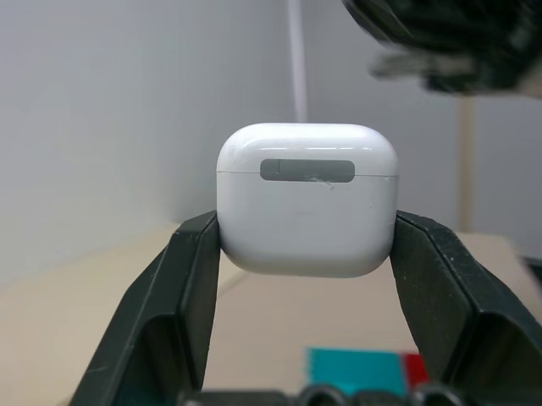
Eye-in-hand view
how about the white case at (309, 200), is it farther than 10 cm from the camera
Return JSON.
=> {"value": false}
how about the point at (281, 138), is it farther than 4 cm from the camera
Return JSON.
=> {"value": true}
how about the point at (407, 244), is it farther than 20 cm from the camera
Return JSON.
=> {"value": false}
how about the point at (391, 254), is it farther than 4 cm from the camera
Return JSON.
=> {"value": true}
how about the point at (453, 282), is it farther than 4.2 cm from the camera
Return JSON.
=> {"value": true}
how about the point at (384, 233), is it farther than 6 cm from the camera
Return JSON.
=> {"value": true}
